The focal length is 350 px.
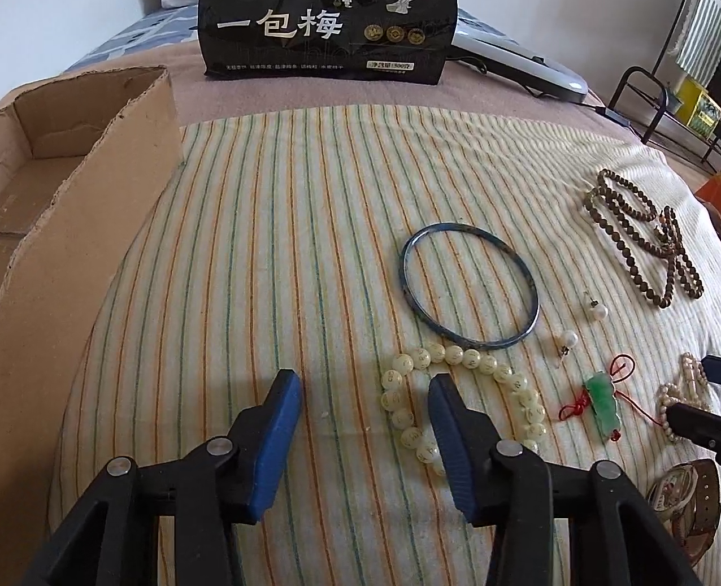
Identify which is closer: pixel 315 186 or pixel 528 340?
pixel 528 340

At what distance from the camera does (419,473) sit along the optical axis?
0.106 meters

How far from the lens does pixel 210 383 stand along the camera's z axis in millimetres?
115

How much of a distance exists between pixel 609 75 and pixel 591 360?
222.7cm

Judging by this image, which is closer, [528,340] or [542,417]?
[542,417]

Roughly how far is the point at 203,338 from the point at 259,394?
0.032 m

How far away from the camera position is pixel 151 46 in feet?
1.214

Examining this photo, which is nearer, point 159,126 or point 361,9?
point 159,126

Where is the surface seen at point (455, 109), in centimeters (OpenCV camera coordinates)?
(8.3, -16.0, 26.7)

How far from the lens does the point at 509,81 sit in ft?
1.152

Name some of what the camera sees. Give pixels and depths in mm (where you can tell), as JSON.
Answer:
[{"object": "pale bead bracelet", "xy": [407, 366]}, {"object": "striped cloth", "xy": [304, 253], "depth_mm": 153}, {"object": "blue bangle", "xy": [468, 287]}, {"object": "watch", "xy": [682, 493]}, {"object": "black snack bag", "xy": [329, 10], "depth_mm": 232}, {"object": "clothes rack", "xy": [711, 66]}]

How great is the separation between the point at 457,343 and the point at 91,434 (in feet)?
0.495

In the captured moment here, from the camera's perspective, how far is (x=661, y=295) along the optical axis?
0.171 metres

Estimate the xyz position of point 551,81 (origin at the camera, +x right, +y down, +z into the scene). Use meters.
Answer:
(0.229, -0.253, 0.314)

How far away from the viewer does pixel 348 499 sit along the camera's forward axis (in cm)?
9.9

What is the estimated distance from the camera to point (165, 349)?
0.119 m

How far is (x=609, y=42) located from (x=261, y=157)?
7.122 feet

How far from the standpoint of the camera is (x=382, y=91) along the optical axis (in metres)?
0.268
